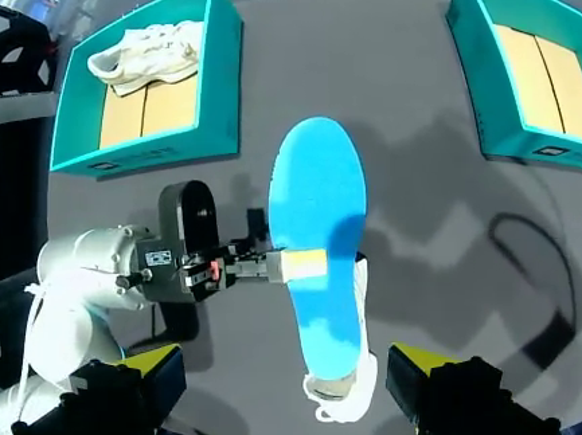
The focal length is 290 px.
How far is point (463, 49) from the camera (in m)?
0.328
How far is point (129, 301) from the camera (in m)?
0.269
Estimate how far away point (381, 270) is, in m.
0.423
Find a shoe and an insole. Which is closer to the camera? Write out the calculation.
Shoe: at (159, 53), depth ~ 39.0 cm
Insole: at (316, 196), depth ~ 24.7 cm
Depths: 24.7 < 39.0
Answer: insole
